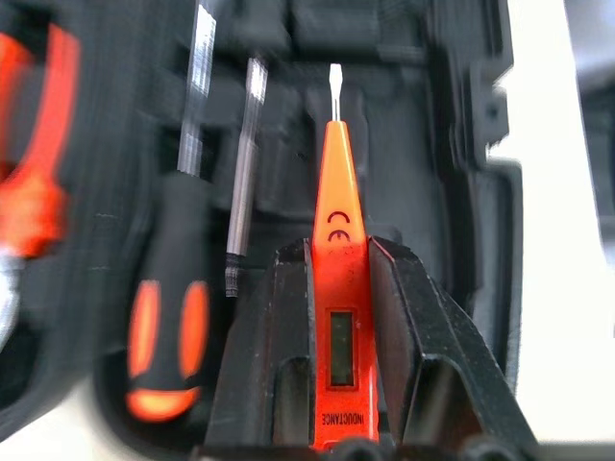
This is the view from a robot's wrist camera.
Going by depth from the camera, is pixel (226, 158) the nearer one relative to pixel (85, 365)? (yes/no) no
Estimate the distance from the camera to pixel (181, 158). 14.5 centimeters
Camera-to-pixel (39, 191) range? 13.2 centimeters
Camera distance of pixel (224, 246)? 14.1 centimeters
Find the distance between pixel (93, 182) and the camera. 13.4 centimeters
How much distance separates the camera from pixel (66, 219)? 13.1 centimeters
